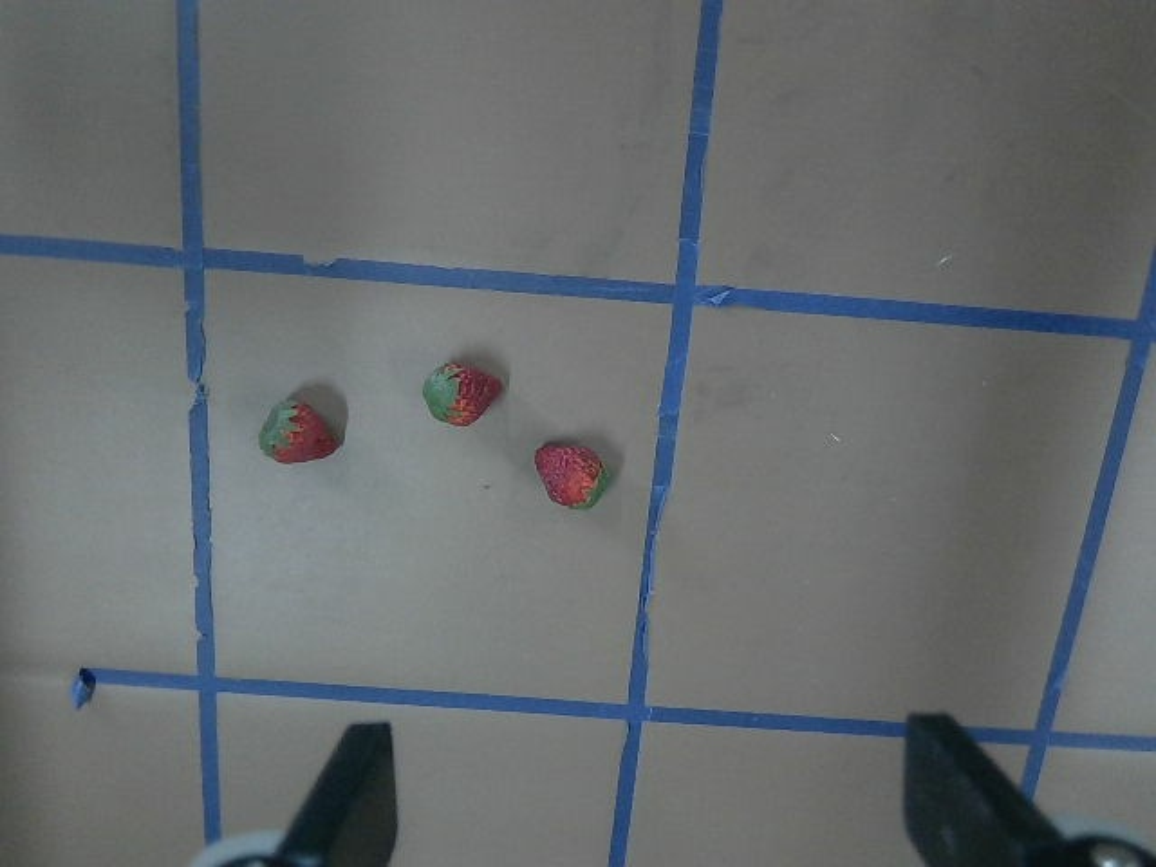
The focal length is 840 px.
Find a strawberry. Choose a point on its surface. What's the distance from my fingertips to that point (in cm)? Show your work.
Where the fingertips would meet: at (644, 738), depth ≈ 16.0 cm
Strawberry: at (575, 477), depth ≈ 41.4 cm
Ahead = object depth − fingertip depth = 41.4 − 16.0 = 25.4 cm
Right of the fingertips ≈ -1.5 cm
Down from the fingertips ≈ -3.7 cm
Distance = √(ahead² + right² + down²) = √(25.4² + (-1.5)² + (-3.7)²) = 25.7 cm
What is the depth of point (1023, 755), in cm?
48.9
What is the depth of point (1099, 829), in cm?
50.2
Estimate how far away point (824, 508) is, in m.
0.449
